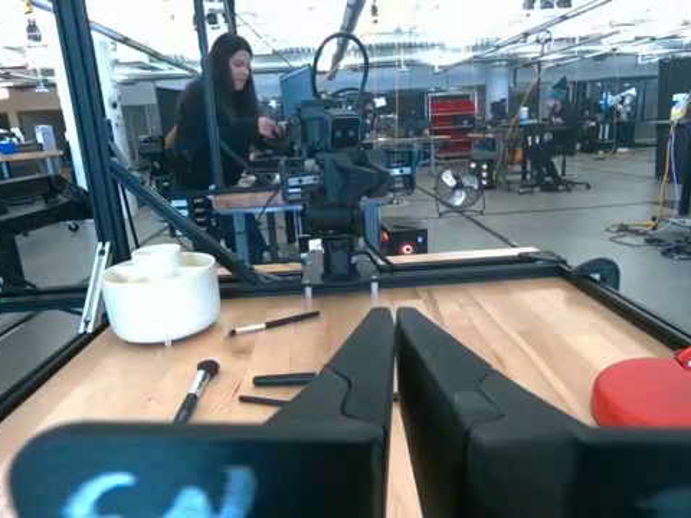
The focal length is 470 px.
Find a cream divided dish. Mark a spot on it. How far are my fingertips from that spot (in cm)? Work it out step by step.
Where the fingertips would meet: pixel (390, 339), depth ~ 10.9 cm
Cream divided dish: pixel (163, 285), depth ~ 56.5 cm
Ahead = object depth - fingertip depth = 56.5 - 10.9 = 45.6 cm
Right of the fingertips ~ -22.9 cm
Down from the fingertips ~ 1.2 cm
Straight-line distance = sqrt(ahead**2 + right**2 + down**2) = sqrt(45.6**2 + (-22.9)**2 + 1.2**2) = 51.0 cm
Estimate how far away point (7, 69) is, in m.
3.913
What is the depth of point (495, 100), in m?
4.796
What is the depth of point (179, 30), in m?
3.857
